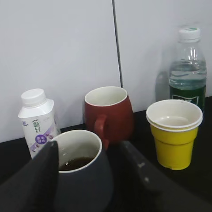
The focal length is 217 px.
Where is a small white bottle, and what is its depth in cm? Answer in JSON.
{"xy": [38, 121], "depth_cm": 35.1}
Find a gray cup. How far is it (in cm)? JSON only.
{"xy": [84, 187], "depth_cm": 24.4}
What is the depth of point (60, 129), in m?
0.460
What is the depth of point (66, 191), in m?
0.241
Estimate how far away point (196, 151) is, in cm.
33.4
